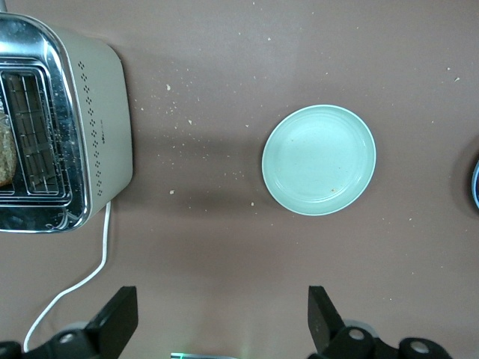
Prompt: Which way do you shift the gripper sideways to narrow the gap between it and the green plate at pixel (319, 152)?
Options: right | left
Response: right

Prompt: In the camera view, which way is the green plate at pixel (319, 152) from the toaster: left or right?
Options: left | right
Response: right

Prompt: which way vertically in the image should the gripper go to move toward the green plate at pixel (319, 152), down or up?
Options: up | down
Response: up

